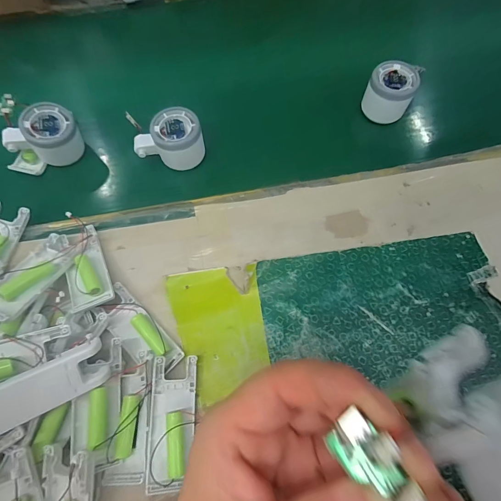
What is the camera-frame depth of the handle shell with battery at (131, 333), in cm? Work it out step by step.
Edges: (113, 284), (180, 360)
True size across the view ≈ 9.9 cm
Size in pixels = √((180 − 113)² + (360 − 284)²) = 101 px
Focal length ≈ 320 px
Distance = focal length × true size / size in pixels = 320 × 9.9 / 101 = 31.4 cm
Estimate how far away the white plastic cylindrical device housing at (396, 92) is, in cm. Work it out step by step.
Edges: (403, 61), (377, 123)
True size across the view ≈ 9.0 cm
Size in pixels = √((403 − 377)² + (123 − 61)²) = 67 px
Distance = focal length × true size / size in pixels = 320 × 9.0 / 67 = 43.0 cm
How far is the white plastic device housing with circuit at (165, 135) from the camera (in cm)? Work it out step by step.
Edges: (133, 140), (204, 140)
True size across the view ≈ 8.7 cm
Size in pixels = 204 − 133 = 71 px
Distance = focal length × true size / size in pixels = 320 × 8.7 / 71 = 39.2 cm
